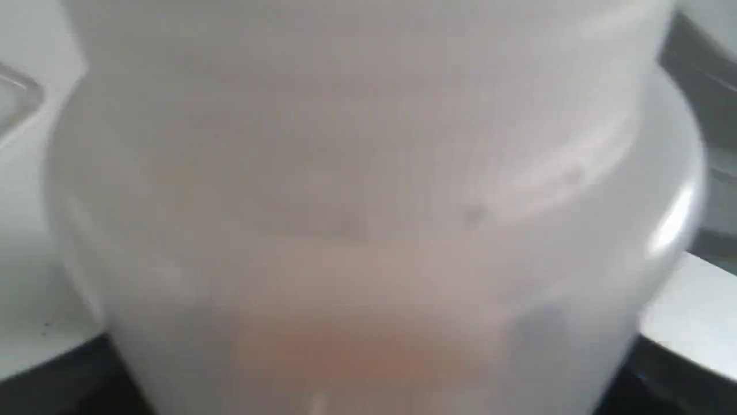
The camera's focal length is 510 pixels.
1. Estimate the camera's range to the point at (x=16, y=177).
0.355 m
2. how far apart the point at (x=70, y=324) and the point at (x=10, y=295)
0.040 m
3. Tell me the distance between the camera and the point at (x=70, y=324).
0.312 m
4. Please determine how far apart the point at (x=58, y=289) and the point at (x=8, y=251) are.
0.041 m
5. what is distance between the point at (x=78, y=329) and the point at (x=16, y=177)
0.122 m
6. What's the z-distance of the point at (x=10, y=295) from the camera?
0.311 m
7. Tell me: the point at (x=4, y=121) or the point at (x=78, y=329), which is nearer the camera?
The point at (x=78, y=329)
